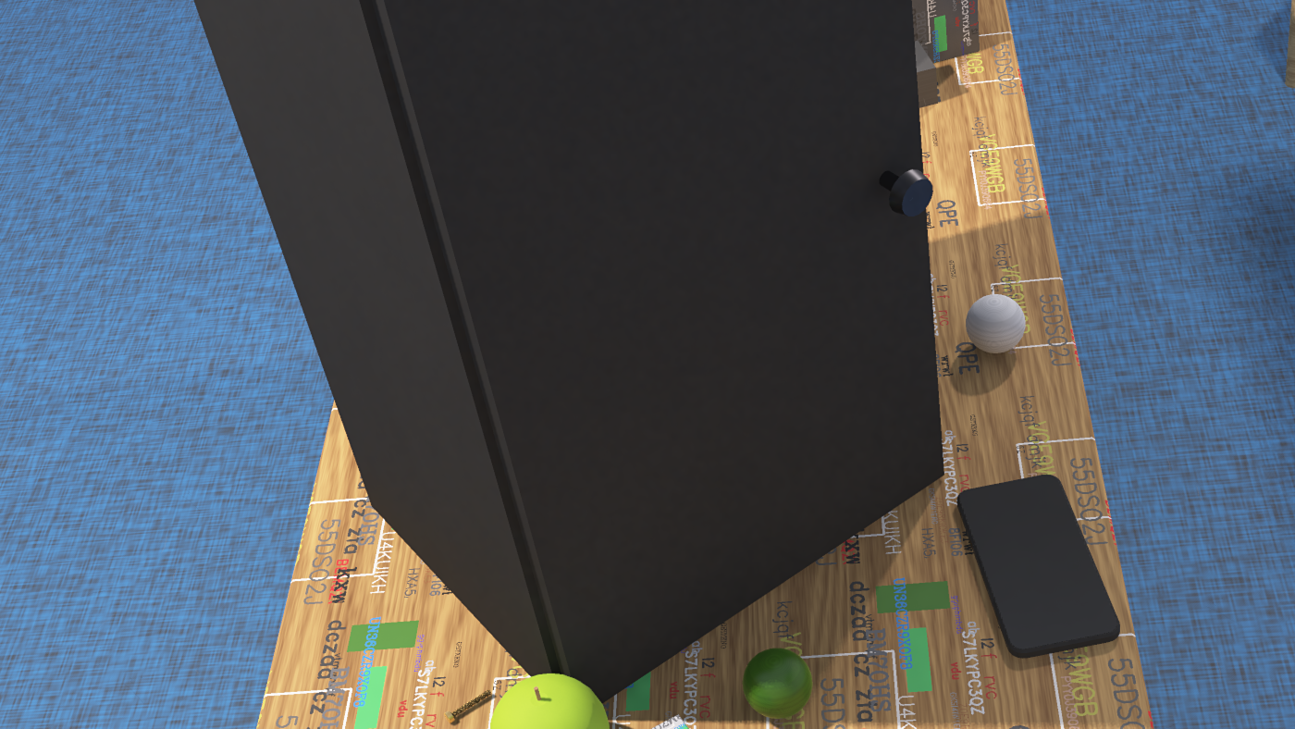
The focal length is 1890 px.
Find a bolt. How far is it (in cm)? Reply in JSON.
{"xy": [465, 707], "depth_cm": 120.4}
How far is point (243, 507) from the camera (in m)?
2.525
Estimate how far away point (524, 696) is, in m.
1.125
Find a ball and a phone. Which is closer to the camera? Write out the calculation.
Ball: pixel (995, 323), depth ≈ 135.6 cm
Phone: pixel (1037, 567), depth ≈ 121.5 cm
Compare the depths: 121.5 < 135.6
Closer to the camera: phone
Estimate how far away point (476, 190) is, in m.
0.935
